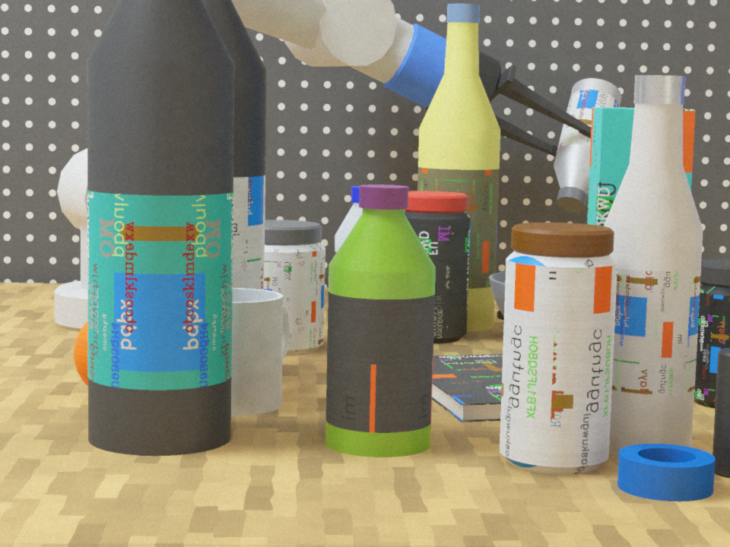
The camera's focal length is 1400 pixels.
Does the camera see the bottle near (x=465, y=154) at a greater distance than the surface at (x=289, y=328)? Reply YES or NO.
YES.

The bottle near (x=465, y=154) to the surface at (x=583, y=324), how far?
About 0.505 metres.

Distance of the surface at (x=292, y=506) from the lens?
About 0.737 metres.

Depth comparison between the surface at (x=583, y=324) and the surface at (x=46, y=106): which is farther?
The surface at (x=46, y=106).

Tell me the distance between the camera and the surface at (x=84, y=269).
About 1.273 metres.

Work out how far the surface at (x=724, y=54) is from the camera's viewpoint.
About 1.577 metres.

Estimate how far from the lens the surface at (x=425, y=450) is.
About 0.858 metres.

